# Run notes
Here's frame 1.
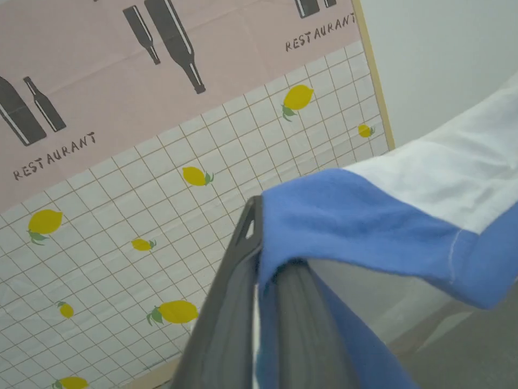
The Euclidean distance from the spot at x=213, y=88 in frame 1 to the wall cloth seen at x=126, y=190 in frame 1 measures 28 cm.
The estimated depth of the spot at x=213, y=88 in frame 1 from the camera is 53 cm.
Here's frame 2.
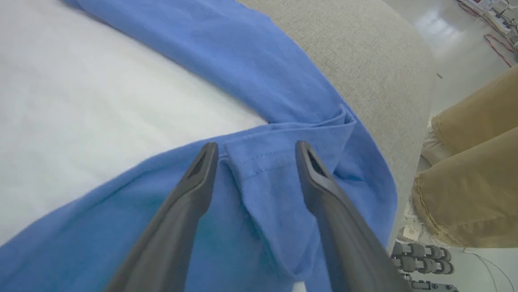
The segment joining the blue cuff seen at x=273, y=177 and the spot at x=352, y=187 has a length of 6 cm.
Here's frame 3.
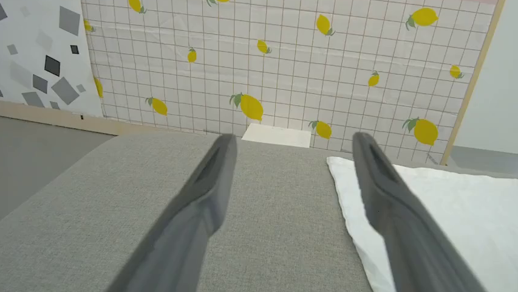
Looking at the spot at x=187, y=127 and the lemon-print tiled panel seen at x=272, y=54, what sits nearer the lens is the lemon-print tiled panel seen at x=272, y=54.
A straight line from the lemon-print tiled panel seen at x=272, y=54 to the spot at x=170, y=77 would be 37 cm long.
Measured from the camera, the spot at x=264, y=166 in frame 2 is 13 cm away.
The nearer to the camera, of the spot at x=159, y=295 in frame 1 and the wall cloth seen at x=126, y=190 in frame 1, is the wall cloth seen at x=126, y=190 in frame 1.
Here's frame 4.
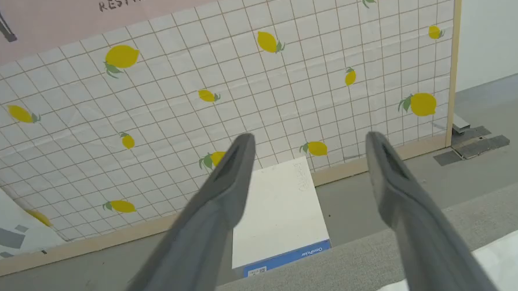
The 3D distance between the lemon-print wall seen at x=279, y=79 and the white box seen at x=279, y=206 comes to 32 cm.
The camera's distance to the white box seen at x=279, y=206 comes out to 74 cm.
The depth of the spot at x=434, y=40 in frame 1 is 69 cm.
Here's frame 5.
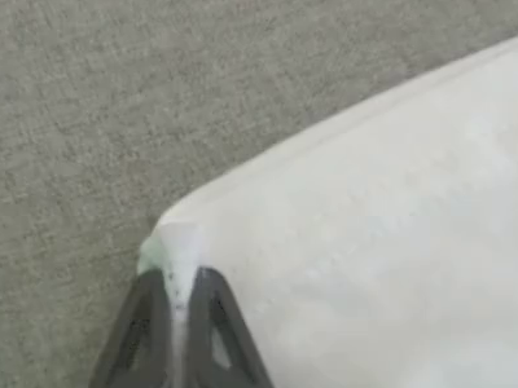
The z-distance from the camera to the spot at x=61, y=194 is 11 cm.
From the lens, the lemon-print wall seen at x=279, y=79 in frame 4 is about 70 cm away.
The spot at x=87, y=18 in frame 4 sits 60 cm from the camera.
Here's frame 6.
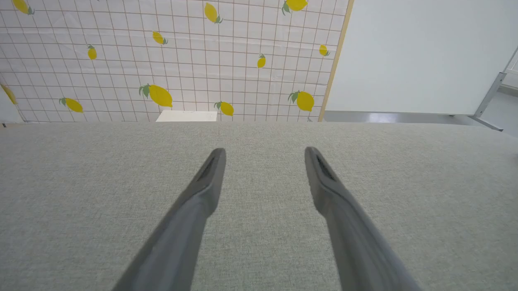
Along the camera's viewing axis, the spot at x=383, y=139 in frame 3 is 100 cm out.
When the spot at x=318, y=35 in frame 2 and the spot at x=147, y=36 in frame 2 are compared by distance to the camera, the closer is the spot at x=147, y=36 in frame 2.
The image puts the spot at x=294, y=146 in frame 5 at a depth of 12 cm.
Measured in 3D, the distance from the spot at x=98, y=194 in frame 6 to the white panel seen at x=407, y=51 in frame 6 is 131 cm.
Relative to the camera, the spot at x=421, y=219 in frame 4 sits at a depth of 9 cm.
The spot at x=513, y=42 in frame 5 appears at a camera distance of 13 cm.
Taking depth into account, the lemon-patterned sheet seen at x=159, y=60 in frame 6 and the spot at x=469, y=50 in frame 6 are 153 cm apart.
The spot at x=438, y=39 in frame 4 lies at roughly 66 cm from the camera.
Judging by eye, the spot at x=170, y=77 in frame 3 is 105 cm from the camera.
